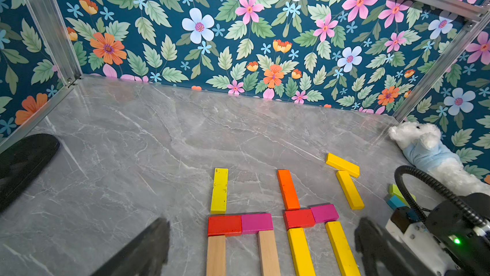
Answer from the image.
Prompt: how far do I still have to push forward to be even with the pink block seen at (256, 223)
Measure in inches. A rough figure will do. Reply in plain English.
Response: The forward distance from the fingertips along the gripper's axis to the pink block seen at (256, 223) is 7in.

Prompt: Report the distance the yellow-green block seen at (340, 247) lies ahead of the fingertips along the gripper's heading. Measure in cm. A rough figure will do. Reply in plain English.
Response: Only counting the approach direction, the yellow-green block seen at (340, 247) is forward of the fingertip plane by 16cm.

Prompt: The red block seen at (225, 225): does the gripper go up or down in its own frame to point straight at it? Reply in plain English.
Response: In the gripper's frame, the vertical direction toward the red block seen at (225, 225) is down.

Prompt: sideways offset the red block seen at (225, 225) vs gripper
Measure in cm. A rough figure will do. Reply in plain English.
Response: Seen from the wrist camera, the red block seen at (225, 225) is offset from the fingertips by 8cm to the left.

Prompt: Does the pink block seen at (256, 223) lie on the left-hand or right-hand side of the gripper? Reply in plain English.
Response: The pink block seen at (256, 223) lies to the gripper's left.

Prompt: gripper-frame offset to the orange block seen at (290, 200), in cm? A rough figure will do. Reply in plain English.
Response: The hand-frame displacement from the fingertips to the orange block seen at (290, 200) is 5cm to the right, 25cm down and 23cm forward.

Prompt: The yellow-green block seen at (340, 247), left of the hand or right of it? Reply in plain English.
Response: To grasp the yellow-green block seen at (340, 247), the jaws have to slide right.

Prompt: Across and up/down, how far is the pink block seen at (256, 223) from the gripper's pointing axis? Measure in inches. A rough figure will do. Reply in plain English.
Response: In gripper coordinates, pointing the fingers straight at the pink block seen at (256, 223) calls for a shift of 1in to the left and 10in down.

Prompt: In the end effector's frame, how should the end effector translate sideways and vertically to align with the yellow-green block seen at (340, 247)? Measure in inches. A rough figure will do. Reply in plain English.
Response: To center the yellow-green block seen at (340, 247) on the tool axis, the gripper moves 6in to the right and 11in down.

